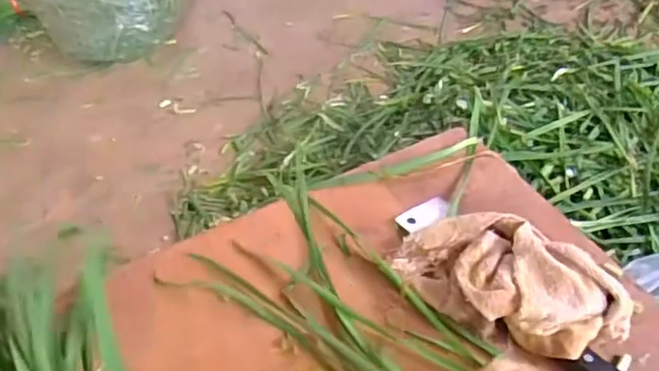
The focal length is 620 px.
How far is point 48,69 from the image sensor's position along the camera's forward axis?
1652mm

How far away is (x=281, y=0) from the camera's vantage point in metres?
1.841

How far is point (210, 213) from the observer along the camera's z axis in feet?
3.990

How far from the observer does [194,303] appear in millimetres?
588

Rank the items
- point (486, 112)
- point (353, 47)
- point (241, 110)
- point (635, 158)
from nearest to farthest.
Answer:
point (635, 158), point (486, 112), point (241, 110), point (353, 47)

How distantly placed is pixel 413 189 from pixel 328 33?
110.4 centimetres

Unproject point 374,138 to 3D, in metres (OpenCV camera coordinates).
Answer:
(0.087, -0.092, 1.199)

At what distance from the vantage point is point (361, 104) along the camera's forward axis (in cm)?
139.7

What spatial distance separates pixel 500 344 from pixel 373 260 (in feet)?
0.472

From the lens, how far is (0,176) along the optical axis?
1362mm

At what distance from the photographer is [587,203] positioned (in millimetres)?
934

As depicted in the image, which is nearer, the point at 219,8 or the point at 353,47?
the point at 353,47

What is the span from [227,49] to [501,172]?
113.0cm

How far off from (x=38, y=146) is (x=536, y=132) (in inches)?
42.25

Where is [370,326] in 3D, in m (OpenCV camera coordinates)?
(0.035, 0.123, 0.536)

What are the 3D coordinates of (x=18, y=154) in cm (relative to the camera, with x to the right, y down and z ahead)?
(-68.4, -6.8, 140.9)

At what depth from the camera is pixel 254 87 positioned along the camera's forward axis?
60.22 inches

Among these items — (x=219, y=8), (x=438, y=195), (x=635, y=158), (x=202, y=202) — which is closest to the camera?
(x=438, y=195)

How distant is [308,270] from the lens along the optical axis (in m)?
0.599

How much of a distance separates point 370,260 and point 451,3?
1350 mm

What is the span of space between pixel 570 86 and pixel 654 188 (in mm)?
285

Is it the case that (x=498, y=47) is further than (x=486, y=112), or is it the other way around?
(x=498, y=47)
